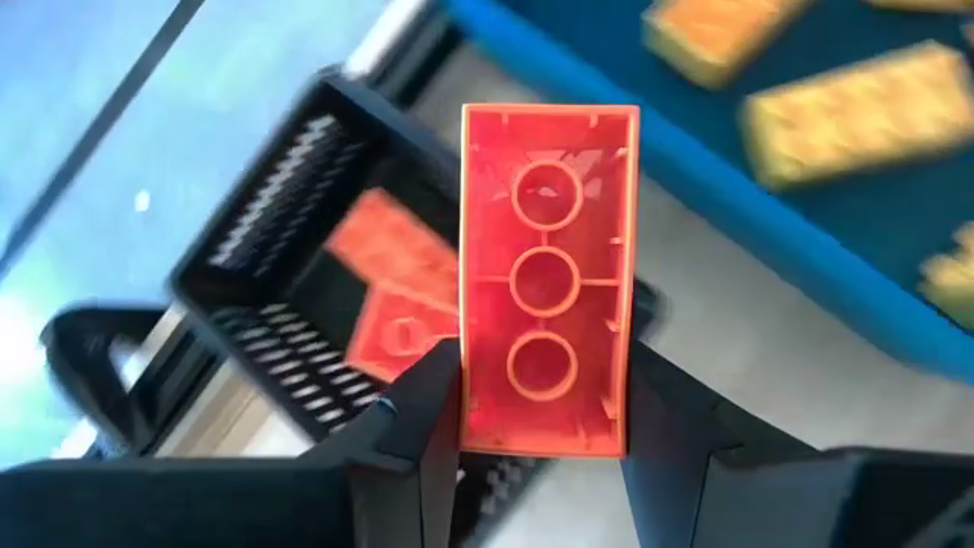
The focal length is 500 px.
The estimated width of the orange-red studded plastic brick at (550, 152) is 3.1 cm.
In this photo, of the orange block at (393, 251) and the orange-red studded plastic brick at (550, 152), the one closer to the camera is the orange-red studded plastic brick.
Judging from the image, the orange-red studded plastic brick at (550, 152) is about 6.3 cm long.
